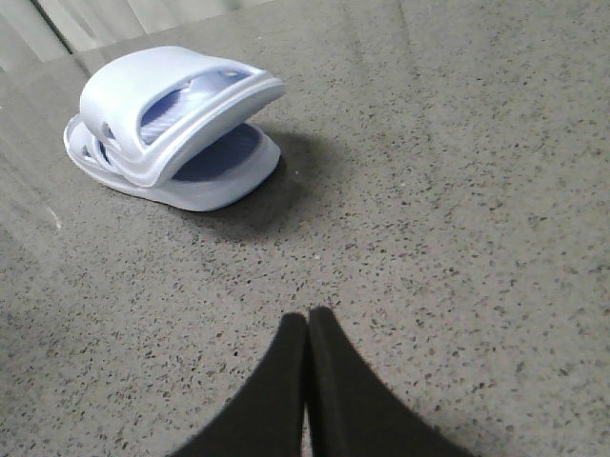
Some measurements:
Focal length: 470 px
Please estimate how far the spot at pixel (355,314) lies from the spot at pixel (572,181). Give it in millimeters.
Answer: 118 mm.
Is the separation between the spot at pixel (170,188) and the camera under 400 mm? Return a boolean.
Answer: True
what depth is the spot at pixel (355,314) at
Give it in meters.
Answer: 0.210 m.
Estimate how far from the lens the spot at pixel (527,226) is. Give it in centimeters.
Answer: 21.0 cm.
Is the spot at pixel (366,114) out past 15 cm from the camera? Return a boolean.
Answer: True
